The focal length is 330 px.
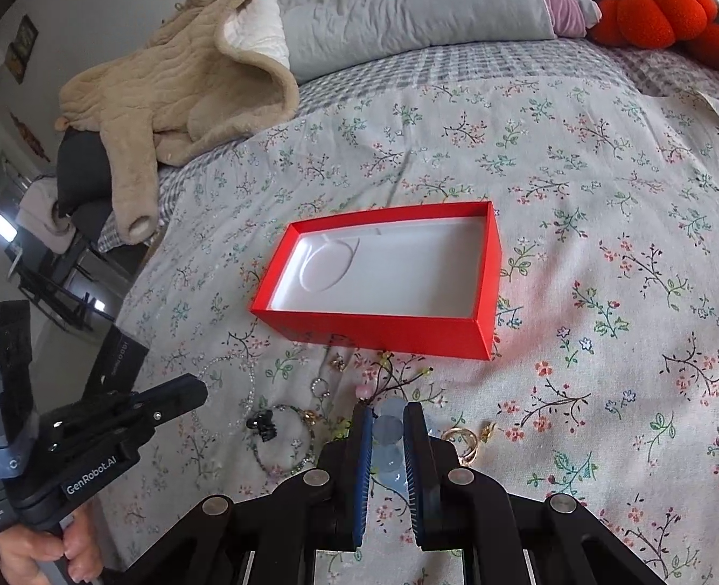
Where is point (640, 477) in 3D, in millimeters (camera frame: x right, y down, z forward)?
(163, 104, 119)

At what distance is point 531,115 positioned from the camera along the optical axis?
12.55 inches

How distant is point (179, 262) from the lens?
1.539 feet

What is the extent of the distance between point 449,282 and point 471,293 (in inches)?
0.74

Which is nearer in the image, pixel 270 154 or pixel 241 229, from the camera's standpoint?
pixel 241 229

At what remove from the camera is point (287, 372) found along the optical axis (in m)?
0.277

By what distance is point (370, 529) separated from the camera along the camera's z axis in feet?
0.559

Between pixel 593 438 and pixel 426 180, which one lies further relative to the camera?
pixel 426 180

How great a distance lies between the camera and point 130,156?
0.735 m

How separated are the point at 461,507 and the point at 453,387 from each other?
0.143 meters

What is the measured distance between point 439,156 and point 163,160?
0.895m

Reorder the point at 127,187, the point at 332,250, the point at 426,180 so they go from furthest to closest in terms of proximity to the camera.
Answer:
the point at 127,187 → the point at 426,180 → the point at 332,250

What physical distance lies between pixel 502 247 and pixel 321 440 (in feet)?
0.676

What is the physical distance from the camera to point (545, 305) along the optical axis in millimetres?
209

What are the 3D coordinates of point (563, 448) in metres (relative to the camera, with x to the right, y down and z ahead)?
(0.119, 0.089, 0.152)

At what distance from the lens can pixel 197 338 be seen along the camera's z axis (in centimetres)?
35.2

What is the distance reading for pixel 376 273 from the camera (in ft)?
0.796
